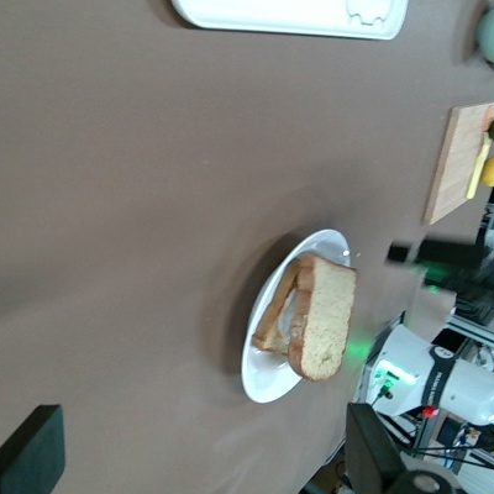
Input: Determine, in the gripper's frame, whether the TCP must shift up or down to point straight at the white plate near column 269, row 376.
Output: Down
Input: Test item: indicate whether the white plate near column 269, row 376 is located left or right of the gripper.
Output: Right
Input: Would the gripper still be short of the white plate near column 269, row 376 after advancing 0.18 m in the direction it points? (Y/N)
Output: Y
